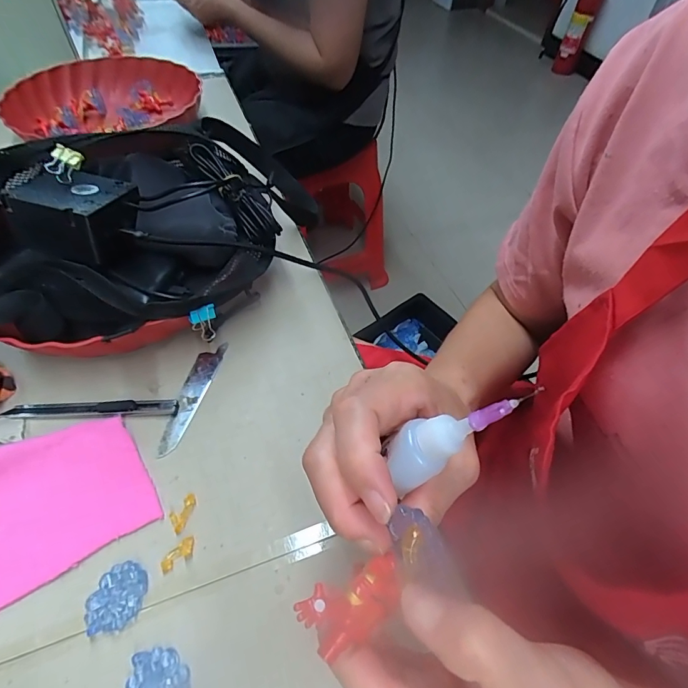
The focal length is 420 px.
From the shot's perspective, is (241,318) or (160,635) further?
(241,318)

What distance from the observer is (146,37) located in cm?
82.2

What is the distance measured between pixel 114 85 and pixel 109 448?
589 millimetres

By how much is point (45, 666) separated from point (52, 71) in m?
0.72

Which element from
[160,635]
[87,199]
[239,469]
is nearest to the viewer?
[160,635]

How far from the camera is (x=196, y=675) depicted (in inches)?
9.13

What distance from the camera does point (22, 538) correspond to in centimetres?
26.7

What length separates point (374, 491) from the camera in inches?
6.02

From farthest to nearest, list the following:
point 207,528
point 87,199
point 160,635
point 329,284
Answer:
point 329,284 > point 87,199 > point 207,528 > point 160,635

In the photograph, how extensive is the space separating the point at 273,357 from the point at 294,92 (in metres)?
0.71

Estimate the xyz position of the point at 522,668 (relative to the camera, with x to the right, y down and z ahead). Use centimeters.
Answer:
(5.7, 10.3, 13.3)

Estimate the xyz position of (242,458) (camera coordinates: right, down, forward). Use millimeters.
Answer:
(-75, 85, 310)

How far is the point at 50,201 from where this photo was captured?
1.065ft

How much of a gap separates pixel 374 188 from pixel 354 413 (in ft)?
3.58

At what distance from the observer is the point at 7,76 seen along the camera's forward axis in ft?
2.35

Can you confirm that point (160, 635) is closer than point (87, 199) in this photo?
Yes

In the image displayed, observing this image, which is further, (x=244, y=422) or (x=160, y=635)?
(x=244, y=422)

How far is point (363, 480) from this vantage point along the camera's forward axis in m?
0.15

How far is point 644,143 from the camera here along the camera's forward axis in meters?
0.21

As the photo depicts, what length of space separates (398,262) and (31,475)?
1626 mm

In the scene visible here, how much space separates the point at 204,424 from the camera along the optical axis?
322mm

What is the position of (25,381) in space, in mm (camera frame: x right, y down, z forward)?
(-257, 31, 338)

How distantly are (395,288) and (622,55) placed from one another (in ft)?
4.97
